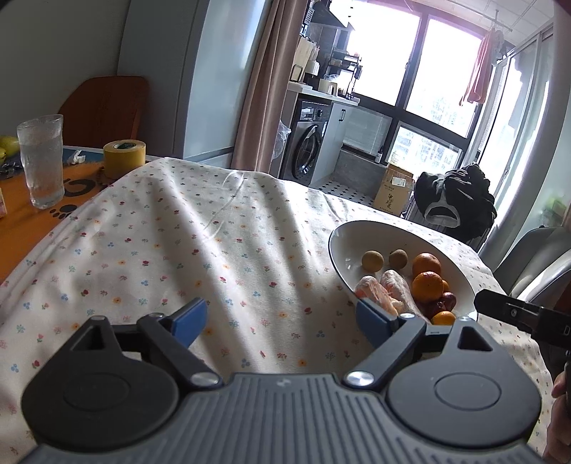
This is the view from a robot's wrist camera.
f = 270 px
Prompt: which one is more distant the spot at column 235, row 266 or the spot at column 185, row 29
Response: The spot at column 185, row 29

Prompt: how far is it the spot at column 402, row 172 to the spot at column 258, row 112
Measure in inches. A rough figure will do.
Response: About 67 inches

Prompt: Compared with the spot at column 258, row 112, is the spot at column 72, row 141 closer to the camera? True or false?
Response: True

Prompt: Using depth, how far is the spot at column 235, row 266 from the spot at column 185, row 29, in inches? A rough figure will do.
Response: About 36 inches

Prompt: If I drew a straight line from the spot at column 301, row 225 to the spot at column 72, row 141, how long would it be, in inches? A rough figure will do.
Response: About 41 inches

